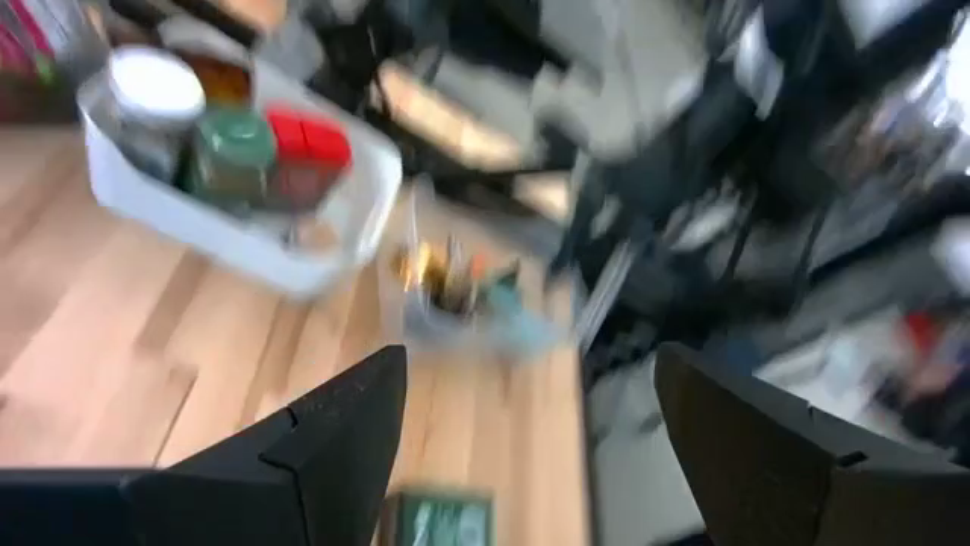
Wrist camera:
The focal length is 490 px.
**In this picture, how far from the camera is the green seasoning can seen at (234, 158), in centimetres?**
30.2 cm

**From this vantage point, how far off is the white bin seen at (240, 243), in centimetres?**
34.6 cm

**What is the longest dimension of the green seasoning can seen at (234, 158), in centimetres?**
6.6 cm

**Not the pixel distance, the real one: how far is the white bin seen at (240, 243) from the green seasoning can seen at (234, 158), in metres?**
0.069 m

